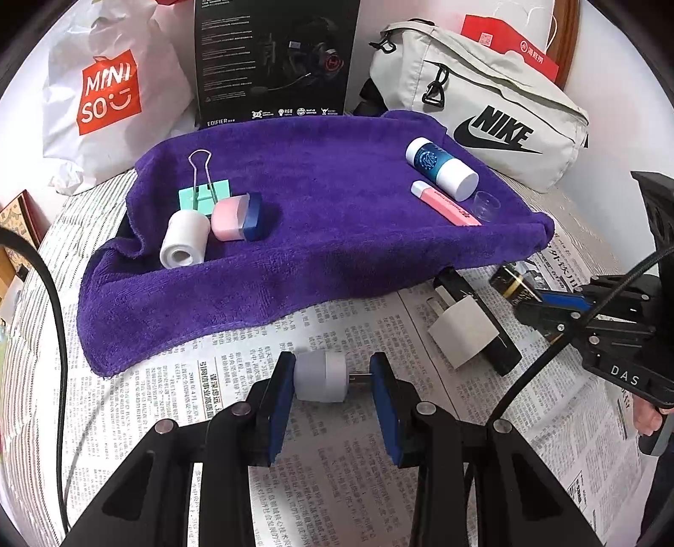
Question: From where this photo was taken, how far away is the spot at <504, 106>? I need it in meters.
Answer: About 0.249 m.

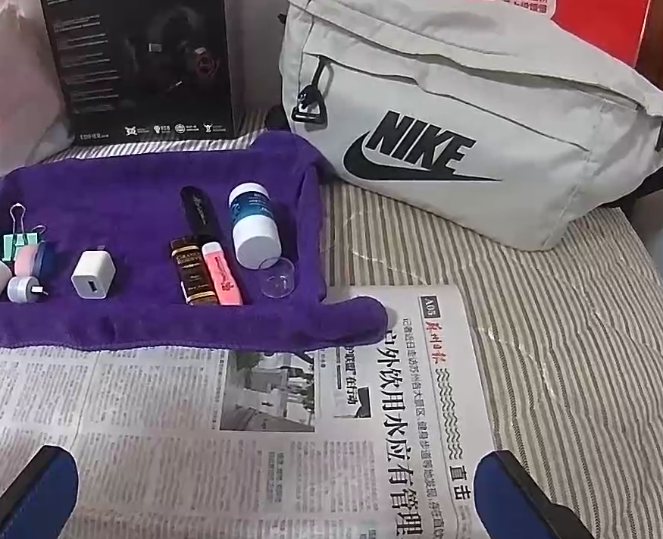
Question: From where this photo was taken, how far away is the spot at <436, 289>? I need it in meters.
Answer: About 0.359 m.

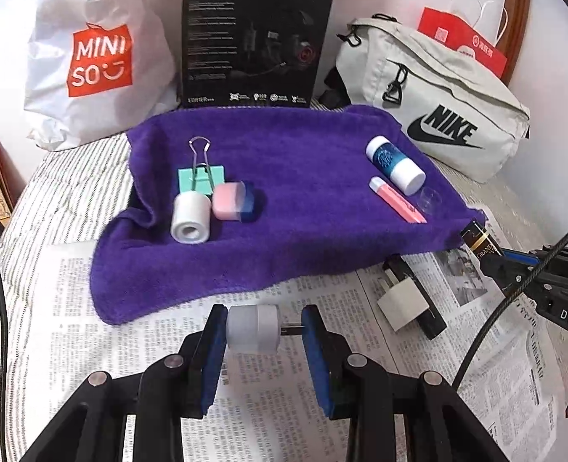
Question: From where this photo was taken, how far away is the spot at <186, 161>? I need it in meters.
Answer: About 0.255 m.

